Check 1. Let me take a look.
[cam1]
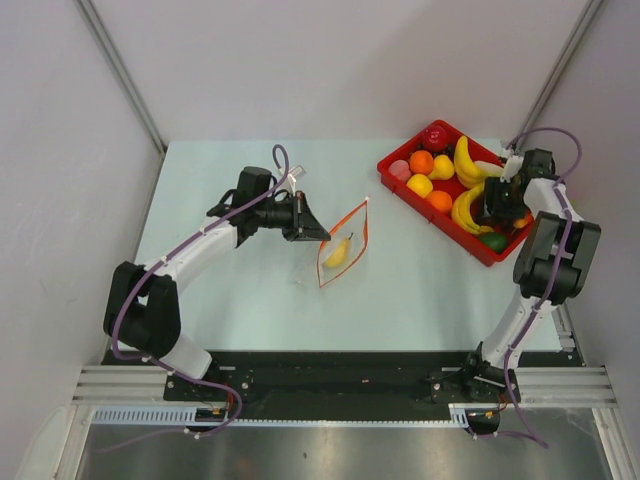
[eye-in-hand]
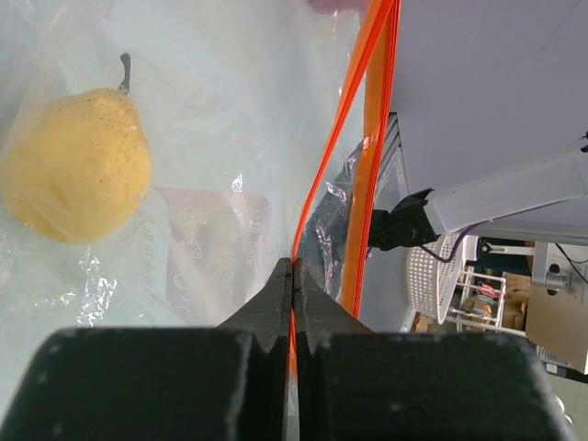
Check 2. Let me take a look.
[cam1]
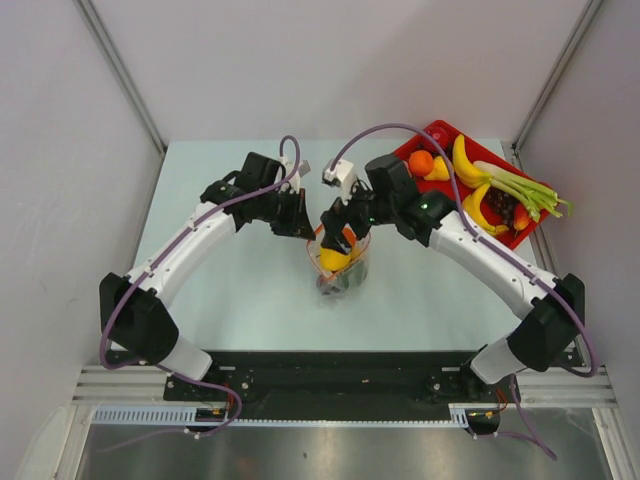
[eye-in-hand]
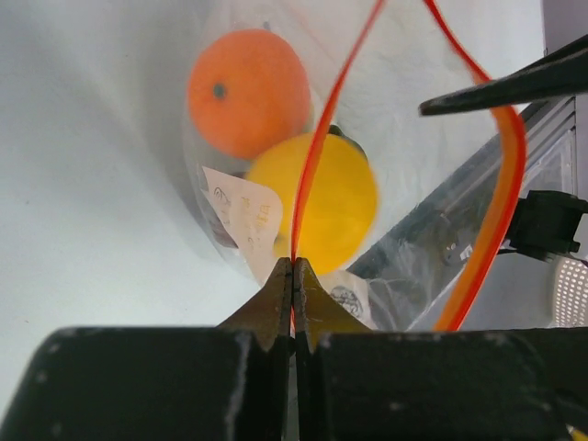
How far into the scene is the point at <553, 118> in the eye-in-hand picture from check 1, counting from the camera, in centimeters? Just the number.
64.5
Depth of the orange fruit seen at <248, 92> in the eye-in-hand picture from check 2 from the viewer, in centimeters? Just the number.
21.1
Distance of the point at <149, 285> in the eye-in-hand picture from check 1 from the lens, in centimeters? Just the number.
30.2
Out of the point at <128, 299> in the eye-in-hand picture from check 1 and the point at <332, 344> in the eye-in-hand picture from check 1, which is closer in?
point at <332, 344> in the eye-in-hand picture from check 1
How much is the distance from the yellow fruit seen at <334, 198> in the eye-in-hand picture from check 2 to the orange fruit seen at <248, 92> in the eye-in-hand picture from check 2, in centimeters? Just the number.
8.3
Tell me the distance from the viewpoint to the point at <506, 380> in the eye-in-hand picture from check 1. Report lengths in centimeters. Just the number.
3.2
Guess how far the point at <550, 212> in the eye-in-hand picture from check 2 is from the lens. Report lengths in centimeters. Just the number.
44.3
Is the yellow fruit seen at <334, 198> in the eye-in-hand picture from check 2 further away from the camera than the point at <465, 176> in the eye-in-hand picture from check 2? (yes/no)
no
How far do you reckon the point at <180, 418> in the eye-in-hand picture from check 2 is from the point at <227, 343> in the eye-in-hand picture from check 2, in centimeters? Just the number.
0.7
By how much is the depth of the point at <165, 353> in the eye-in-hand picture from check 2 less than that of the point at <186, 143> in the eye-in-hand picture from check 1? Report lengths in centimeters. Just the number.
28.9
